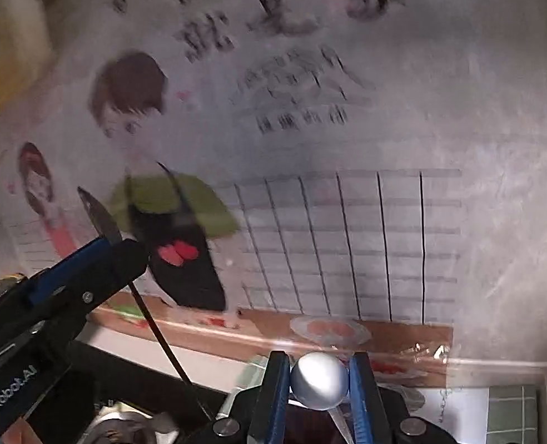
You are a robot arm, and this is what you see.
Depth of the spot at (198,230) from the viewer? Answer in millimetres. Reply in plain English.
465 mm or so.

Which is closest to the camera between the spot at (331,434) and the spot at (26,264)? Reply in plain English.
The spot at (331,434) is the nearer one.

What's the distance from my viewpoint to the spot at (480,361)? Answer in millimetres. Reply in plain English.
Its depth is about 357 mm.

